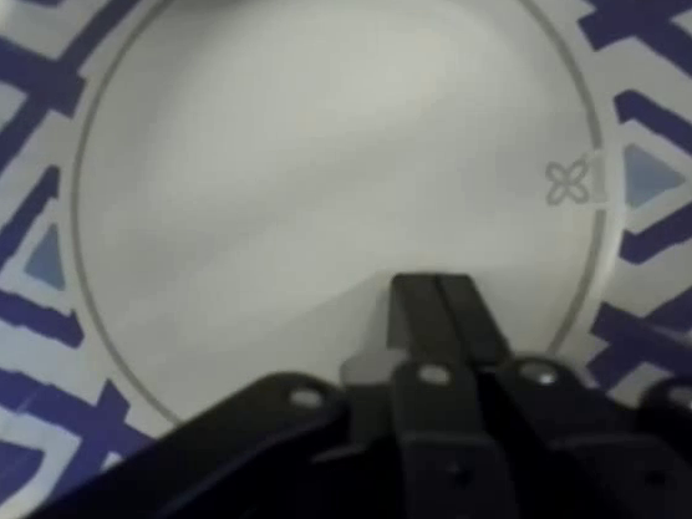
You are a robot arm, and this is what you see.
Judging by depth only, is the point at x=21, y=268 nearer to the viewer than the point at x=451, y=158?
Yes.

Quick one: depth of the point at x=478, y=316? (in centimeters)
15.1 centimeters.

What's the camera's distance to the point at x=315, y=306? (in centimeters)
17.0 centimeters.

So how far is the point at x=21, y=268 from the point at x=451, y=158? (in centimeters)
8.0 centimeters.

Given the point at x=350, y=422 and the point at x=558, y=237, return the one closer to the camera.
The point at x=350, y=422.

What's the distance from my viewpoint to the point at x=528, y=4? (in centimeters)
16.7 centimeters.

